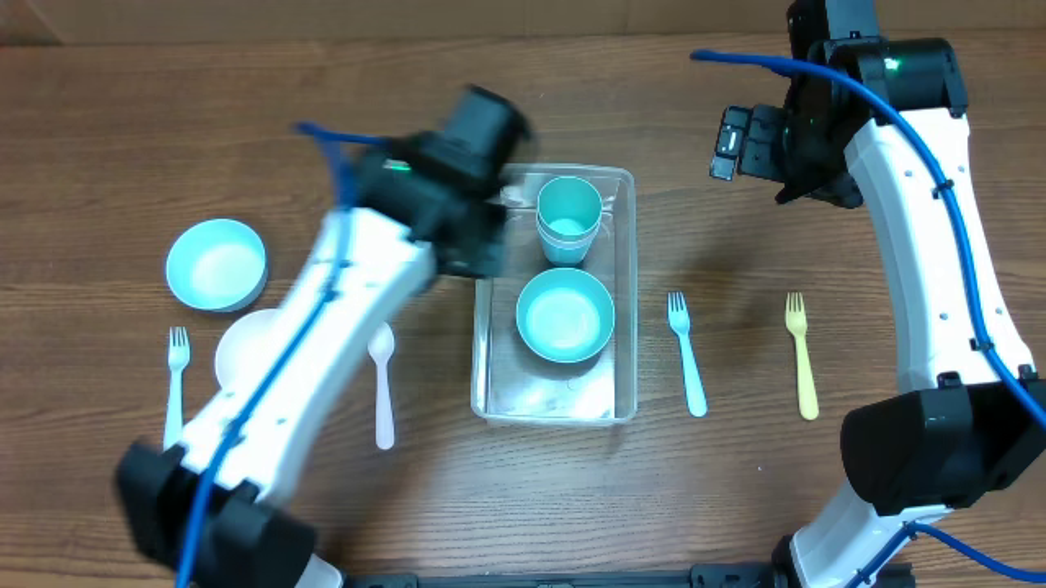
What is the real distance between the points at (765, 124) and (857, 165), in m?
0.18
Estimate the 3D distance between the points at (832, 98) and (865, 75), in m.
0.02
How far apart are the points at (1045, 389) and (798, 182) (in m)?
0.29
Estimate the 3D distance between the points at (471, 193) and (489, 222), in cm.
16.5
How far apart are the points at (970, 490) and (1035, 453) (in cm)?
5.0
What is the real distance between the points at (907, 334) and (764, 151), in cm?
25.4
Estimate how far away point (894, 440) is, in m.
0.46
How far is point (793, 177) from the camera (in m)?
0.67
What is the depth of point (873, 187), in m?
0.50
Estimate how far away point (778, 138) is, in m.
0.65
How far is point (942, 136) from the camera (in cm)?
47.8
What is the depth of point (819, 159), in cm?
60.6
